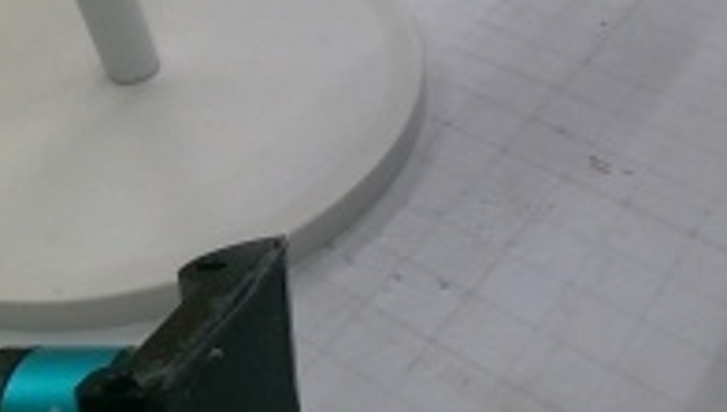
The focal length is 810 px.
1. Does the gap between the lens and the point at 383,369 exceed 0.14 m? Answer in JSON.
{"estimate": true}
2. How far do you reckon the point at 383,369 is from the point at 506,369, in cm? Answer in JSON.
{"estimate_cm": 3.4}
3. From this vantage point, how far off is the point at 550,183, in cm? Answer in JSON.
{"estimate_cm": 26.4}
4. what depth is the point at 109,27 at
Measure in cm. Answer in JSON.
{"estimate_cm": 28.5}
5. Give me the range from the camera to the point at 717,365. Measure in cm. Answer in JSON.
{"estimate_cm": 21.1}
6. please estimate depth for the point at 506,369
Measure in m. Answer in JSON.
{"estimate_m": 0.217}
